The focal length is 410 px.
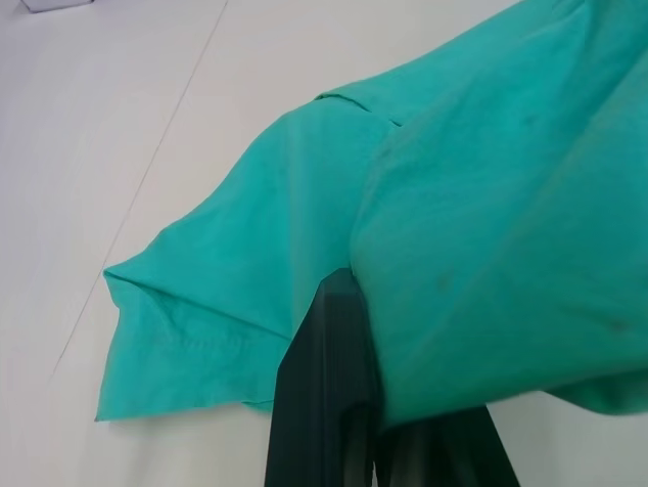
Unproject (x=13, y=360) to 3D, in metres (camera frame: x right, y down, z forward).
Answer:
(-0.157, 0.059, 0.200)

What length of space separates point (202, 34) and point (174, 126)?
0.353 feet

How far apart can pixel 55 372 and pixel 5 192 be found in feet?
0.566

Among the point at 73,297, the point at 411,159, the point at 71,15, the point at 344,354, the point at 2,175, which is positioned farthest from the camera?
the point at 71,15

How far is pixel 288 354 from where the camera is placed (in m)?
0.066

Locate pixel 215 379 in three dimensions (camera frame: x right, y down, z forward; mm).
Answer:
(-41, 51, 150)

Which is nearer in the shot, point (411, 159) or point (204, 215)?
point (411, 159)

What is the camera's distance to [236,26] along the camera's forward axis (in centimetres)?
31.6

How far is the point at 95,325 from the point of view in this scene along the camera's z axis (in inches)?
7.74

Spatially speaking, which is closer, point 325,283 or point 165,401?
point 325,283

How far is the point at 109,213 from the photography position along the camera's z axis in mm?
242

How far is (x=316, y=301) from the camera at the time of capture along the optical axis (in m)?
0.070

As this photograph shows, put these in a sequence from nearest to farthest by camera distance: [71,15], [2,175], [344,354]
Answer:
1. [344,354]
2. [2,175]
3. [71,15]

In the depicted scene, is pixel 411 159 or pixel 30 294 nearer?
pixel 411 159

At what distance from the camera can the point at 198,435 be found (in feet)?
0.489

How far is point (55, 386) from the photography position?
0.184 metres

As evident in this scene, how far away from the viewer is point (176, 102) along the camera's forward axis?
0.284 m

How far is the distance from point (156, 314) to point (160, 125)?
16.2 centimetres

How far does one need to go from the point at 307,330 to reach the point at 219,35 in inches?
12.53

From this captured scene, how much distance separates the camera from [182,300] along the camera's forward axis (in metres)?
0.166

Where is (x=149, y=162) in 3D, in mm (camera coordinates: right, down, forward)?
(-112, -52, 257)

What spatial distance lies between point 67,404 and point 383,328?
0.174 meters
